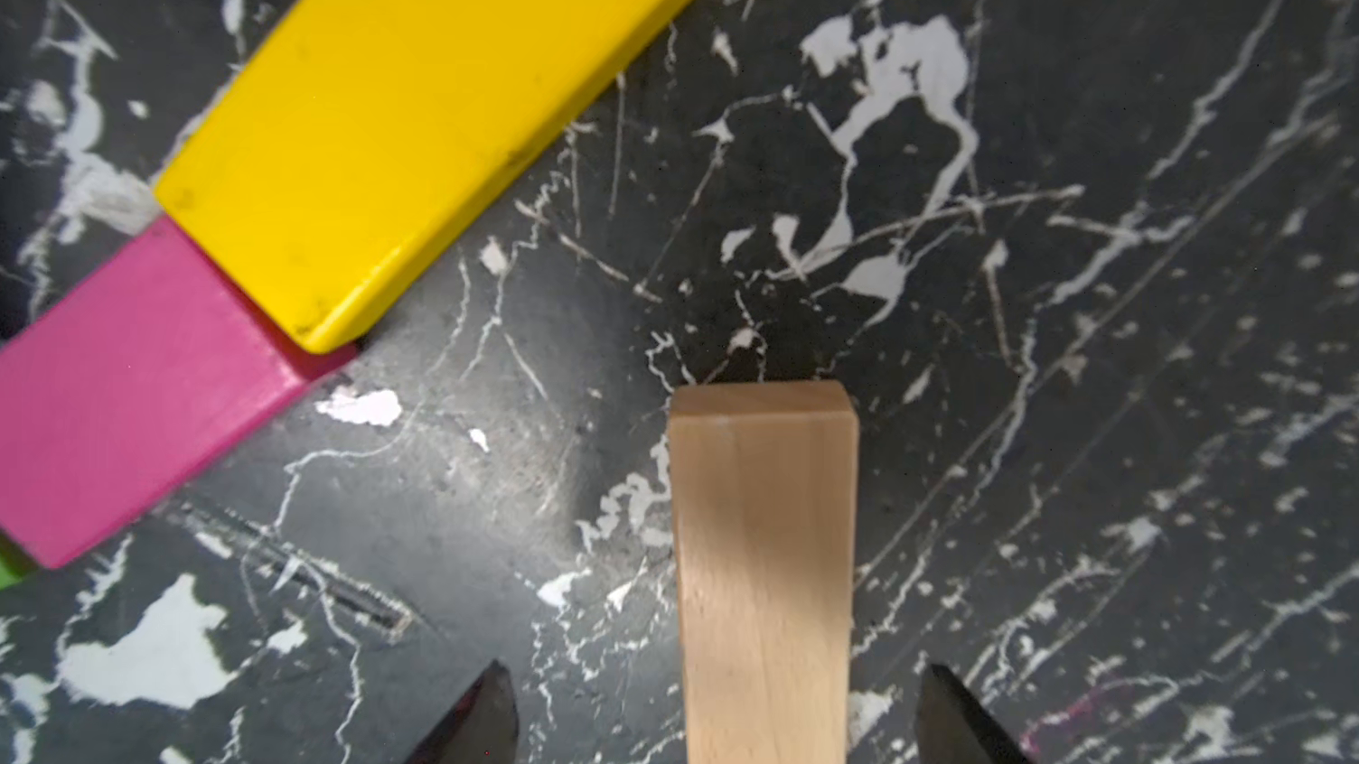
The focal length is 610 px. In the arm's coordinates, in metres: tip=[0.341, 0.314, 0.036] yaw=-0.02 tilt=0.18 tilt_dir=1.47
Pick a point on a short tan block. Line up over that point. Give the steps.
Short tan block: pixel (763, 621)
Going straight down, the gripper lands at: (722, 651)
Offset right in the picture ≈ 0.007 m
Offset up in the picture ≈ 0.005 m
Picture right, in the arm's axes = (cos(yaw), sin(yaw)) = (cos(-0.02), sin(-0.02)) = (1.000, -0.020)
Picture up, in the arm's axes = (-sin(yaw), cos(yaw)) = (0.020, 1.000)
Move = offset right × picture right + offset up × picture up = 0.007 × (1.000, -0.020) + 0.005 × (0.020, 1.000) = (0.007, 0.005) m
Target = tip + move = (0.341, 0.314) + (0.007, 0.005) = (0.348, 0.319) m
Distance to move = √(0.007² + 0.005²) = 0.009 m
Lined up before the move (within 0.02 m)? 0.009 < 0.02, so yes
